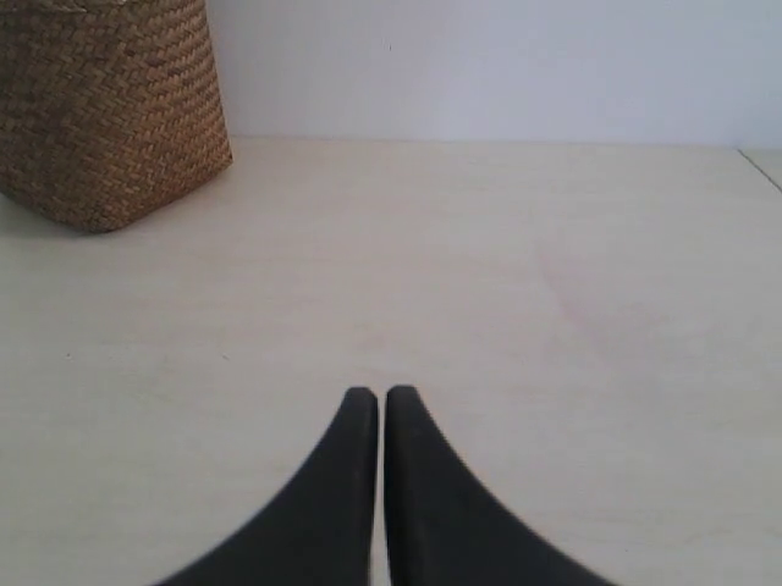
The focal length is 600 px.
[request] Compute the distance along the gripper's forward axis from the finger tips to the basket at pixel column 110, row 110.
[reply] roughly 14.1 inches
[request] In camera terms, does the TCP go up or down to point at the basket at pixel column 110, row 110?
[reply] up
